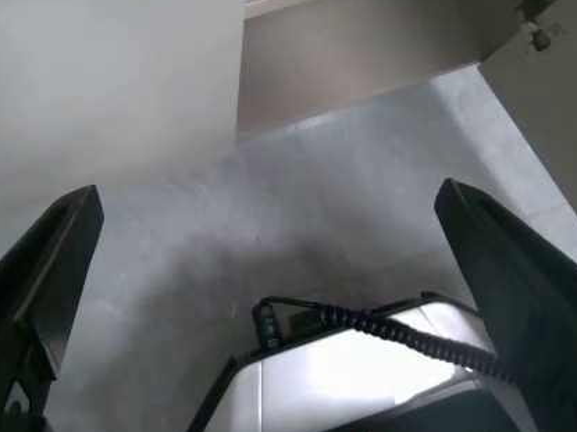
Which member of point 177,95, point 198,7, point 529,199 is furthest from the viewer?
point 529,199

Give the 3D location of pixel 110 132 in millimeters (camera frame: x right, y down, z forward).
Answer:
(-166, -78, 410)

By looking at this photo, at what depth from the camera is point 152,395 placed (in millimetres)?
658

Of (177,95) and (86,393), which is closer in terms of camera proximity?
(177,95)

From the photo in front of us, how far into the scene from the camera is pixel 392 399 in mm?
474

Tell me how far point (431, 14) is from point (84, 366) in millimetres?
730

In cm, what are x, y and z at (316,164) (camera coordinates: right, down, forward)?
(4.2, -8.2, 73.5)

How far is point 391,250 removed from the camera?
0.748 m

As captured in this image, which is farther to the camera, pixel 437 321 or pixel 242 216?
pixel 242 216

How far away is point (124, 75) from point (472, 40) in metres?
0.567

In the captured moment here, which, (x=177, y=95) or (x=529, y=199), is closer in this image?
(x=177, y=95)

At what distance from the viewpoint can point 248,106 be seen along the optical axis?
2.111ft

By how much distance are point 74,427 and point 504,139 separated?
2.681 ft

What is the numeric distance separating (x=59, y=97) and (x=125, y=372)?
475 millimetres

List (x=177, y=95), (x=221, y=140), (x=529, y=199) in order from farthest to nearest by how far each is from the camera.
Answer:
(x=529, y=199) > (x=221, y=140) > (x=177, y=95)

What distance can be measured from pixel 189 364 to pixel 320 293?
0.745 feet

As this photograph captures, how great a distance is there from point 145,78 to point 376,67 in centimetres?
43.6

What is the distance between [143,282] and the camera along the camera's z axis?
66.3cm

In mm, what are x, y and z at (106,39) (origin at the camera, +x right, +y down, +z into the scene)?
(-109, -106, 261)

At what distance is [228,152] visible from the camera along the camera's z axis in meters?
0.642

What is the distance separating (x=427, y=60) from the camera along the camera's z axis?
2.277ft

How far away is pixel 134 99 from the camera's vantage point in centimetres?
35.8

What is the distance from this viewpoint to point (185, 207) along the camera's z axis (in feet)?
2.245
